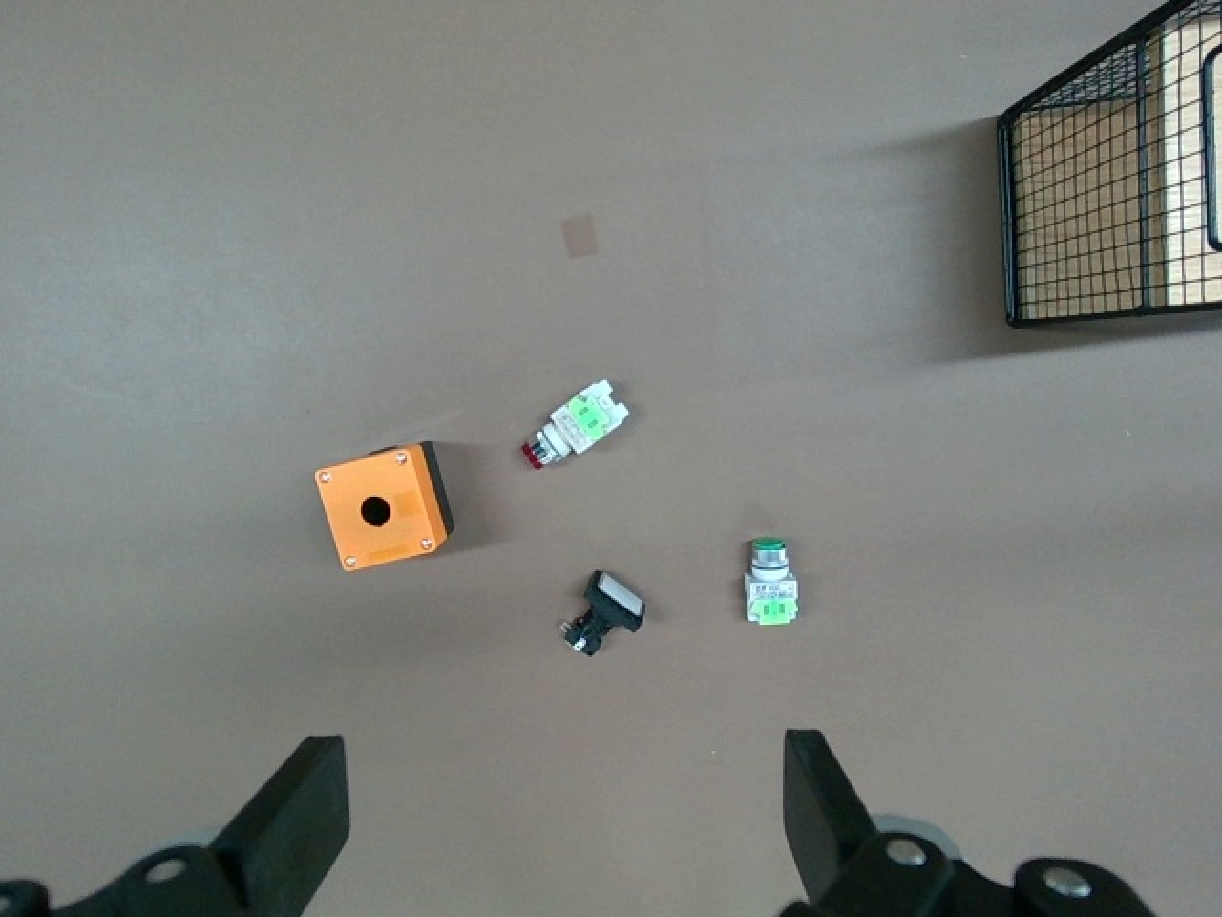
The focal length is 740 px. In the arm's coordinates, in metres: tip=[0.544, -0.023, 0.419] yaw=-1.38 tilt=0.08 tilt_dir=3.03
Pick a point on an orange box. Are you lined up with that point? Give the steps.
Orange box: at (384, 497)
Where the gripper would land: (616, 459)
Offset right in the image: about -0.164 m
Offset up in the image: about -0.014 m
Image right, in the arm's axes = (cos(yaw), sin(yaw)) = (cos(-1.38), sin(-1.38)) = (0.190, -0.982)
Image up, in the arm's axes = (-sin(yaw), cos(yaw)) = (0.982, 0.190)
Move = offset right * image right + offset up * image up = -0.164 * (0.190, -0.982) + (-0.014) * (0.982, 0.190) = (-0.045, 0.158) m
Goal = tip + move = (0.544, -0.023) + (-0.045, 0.158) = (0.499, 0.135) m
Length of the move = sqrt((-0.045)^2 + 0.158^2) = 0.164 m
Lined up (within 0.02 m)? 0.164 >= 0.02, so no
